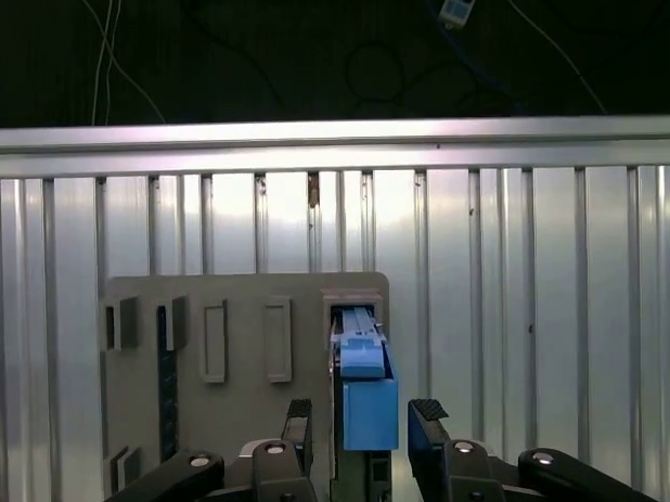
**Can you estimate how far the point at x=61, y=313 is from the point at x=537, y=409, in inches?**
Best guess: 14.4 inches.

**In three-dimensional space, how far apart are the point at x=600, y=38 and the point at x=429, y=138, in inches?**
About 45.5 inches apart.

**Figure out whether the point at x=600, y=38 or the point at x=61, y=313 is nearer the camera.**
The point at x=61, y=313 is closer to the camera.

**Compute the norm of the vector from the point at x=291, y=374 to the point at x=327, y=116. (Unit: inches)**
About 37.7 inches.

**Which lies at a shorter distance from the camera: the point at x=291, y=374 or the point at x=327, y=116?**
Pretty sure it's the point at x=291, y=374.

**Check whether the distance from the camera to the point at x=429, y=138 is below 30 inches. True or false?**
True.

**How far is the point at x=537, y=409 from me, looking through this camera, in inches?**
Close to 12.6 inches.

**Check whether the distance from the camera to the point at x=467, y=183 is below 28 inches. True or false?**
True.

